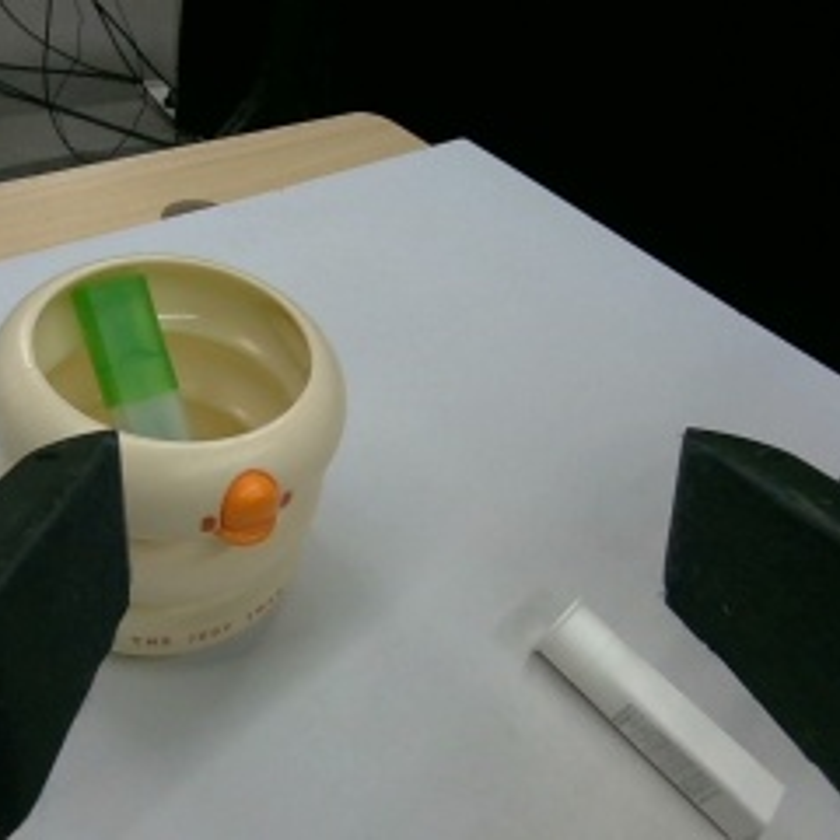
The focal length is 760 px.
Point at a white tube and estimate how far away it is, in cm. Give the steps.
Location: (656, 719)
Edges: (636, 746), (685, 696)
Size in pixels = sqrt((685 - 636)^2 + (746 - 696)^2) = 70 px
Physical size: about 2.4 cm
Depth = focal length * physical size / size in pixels = 760 * 2.4 / 70 = 26.1 cm
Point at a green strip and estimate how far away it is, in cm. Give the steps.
Location: (127, 344)
Edges: (95, 373), (165, 350)
Size in pixels = sqrt((165 - 95)^2 + (373 - 350)^2) = 74 px
Physical size: about 2.2 cm
Depth = focal length * physical size / size in pixels = 760 * 2.2 / 74 = 22.6 cm
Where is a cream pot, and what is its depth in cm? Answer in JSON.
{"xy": [166, 460], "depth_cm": 18.4}
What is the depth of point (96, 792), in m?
0.218
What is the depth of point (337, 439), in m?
0.219
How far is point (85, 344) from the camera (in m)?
0.229
